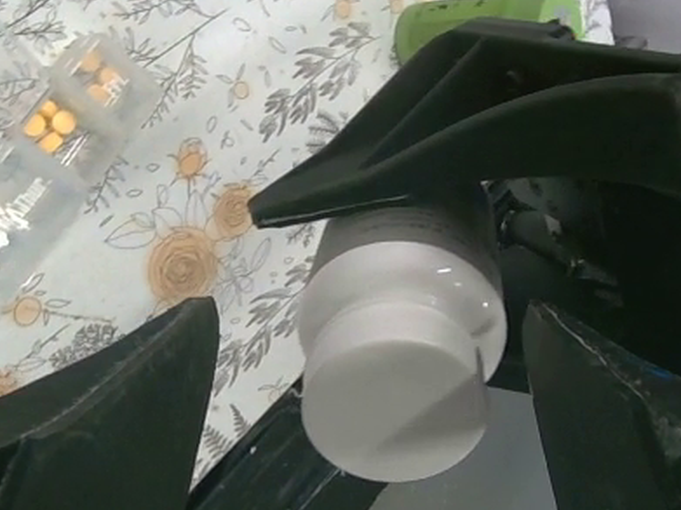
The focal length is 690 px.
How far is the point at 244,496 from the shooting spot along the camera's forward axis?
41.0 cm

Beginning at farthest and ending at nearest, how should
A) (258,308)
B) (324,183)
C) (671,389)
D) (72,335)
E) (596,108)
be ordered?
(258,308) → (72,335) → (324,183) → (596,108) → (671,389)

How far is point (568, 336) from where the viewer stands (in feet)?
0.379

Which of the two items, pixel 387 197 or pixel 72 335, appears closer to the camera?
pixel 387 197

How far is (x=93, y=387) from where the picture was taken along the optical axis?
0.314 ft

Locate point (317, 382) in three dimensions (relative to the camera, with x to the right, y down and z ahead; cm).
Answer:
(-0.4, 2.6, 14.0)

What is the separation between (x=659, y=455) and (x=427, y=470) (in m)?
0.078

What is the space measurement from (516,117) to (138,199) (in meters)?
0.234

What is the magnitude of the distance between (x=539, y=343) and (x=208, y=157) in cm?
25.6

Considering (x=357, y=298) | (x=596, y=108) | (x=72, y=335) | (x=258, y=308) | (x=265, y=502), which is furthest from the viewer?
(x=265, y=502)

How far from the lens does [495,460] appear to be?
60.2cm

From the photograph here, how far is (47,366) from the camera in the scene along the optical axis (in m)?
0.315

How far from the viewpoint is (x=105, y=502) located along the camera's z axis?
9.1 cm

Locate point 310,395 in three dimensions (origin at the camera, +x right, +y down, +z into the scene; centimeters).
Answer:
(-0.6, 2.9, 14.2)

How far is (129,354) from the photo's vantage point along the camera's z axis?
10.9 centimetres

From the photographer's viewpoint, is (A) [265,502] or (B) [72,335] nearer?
(B) [72,335]

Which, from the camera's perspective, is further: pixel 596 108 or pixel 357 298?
pixel 357 298

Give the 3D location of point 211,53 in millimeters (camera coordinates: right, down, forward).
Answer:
(-65, -102, 346)

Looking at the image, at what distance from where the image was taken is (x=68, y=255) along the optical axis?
1.029 ft

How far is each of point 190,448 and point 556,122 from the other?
95 mm

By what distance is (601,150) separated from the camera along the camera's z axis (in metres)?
0.129

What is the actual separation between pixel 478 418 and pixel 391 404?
0.061 feet
